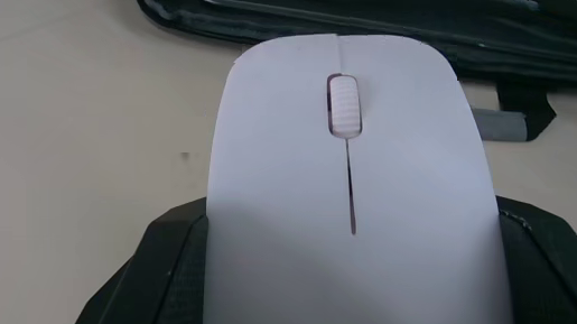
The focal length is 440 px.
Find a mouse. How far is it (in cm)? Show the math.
Location: (360, 316)
Edge pixels: (208, 237), (500, 237)
Size in pixels = 500 − 208 = 292 px
Physical size ≈ 5.2 cm
Depth = focal length × physical size ÷ size in pixels = 440 × 5.2 ÷ 292 = 7.8 cm
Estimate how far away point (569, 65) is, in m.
0.265
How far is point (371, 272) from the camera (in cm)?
7.5
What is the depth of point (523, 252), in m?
0.071
